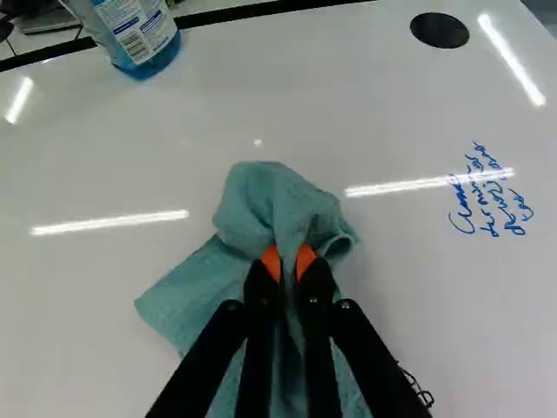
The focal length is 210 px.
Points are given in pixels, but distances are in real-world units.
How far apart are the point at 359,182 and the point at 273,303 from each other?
172 mm

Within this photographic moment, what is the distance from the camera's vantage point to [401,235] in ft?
0.704

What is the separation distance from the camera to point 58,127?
0.286 metres

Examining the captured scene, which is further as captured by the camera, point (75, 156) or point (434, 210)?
point (75, 156)

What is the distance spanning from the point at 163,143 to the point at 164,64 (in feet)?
0.468

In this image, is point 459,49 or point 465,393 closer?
point 465,393

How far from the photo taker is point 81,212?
0.241 m

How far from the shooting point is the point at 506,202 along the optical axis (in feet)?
0.723

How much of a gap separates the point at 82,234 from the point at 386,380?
0.315 metres

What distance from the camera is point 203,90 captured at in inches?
11.64

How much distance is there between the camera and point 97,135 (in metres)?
0.278

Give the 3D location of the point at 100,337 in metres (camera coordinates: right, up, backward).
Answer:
(-0.181, -0.117, -0.196)

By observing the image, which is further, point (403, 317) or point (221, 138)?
point (221, 138)

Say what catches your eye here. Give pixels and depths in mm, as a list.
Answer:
- green towel (265, 192): 160 mm

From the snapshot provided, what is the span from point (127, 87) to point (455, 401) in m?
0.533

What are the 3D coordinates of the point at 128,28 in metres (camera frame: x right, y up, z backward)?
(-0.200, 0.237, -0.251)

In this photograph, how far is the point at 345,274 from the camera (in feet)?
0.672

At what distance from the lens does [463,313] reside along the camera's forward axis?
0.188m
